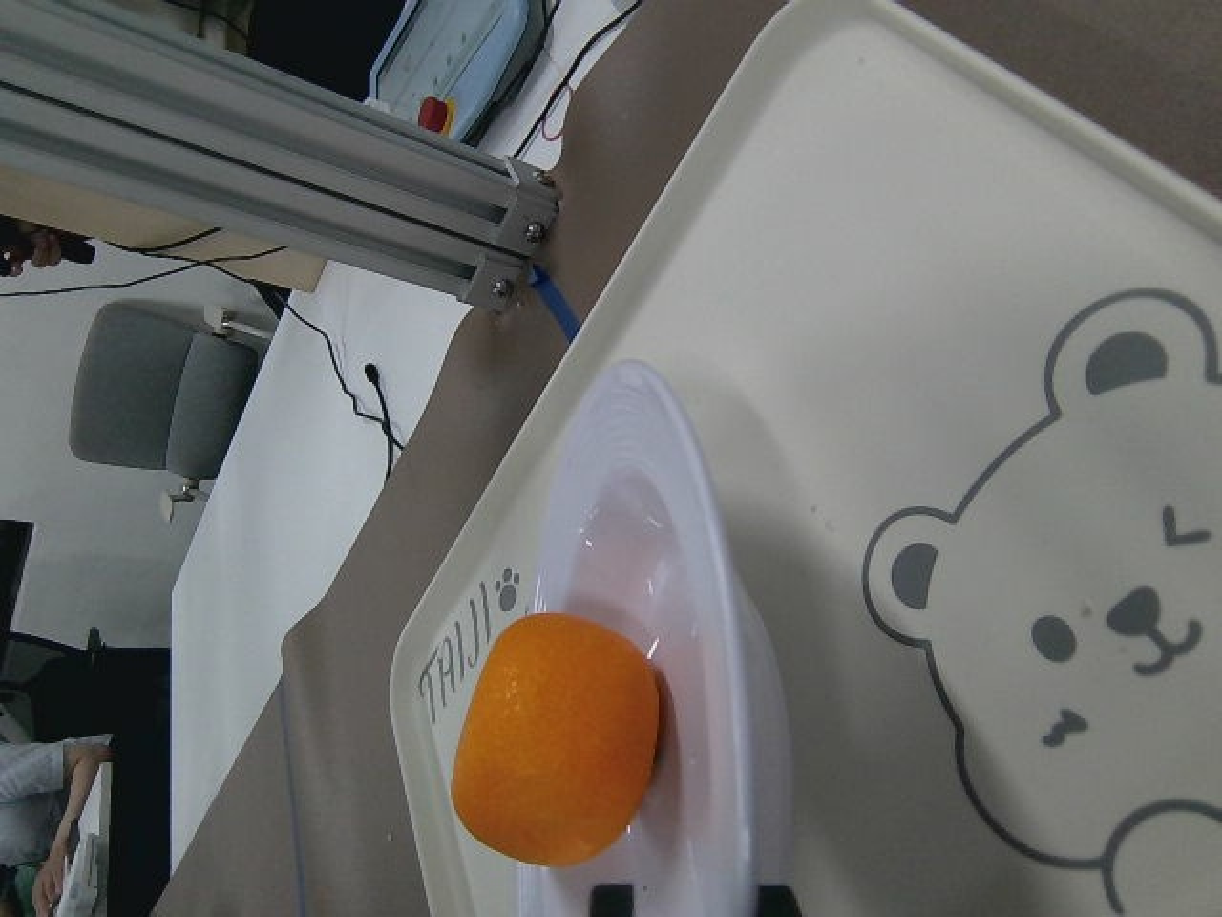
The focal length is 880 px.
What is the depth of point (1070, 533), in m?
0.199
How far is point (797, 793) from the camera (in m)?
0.249
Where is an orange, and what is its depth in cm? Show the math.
Location: (558, 744)
Endpoints: (521, 858), (598, 626)
Apparent size = sqrt((598 - 521)^2 + (858 - 626)^2) = 244 px
Real size: about 5.7 cm
Depth = focal length * real size / apparent size = 880 * 5.7 / 244 = 20.6 cm
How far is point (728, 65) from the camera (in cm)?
32.8
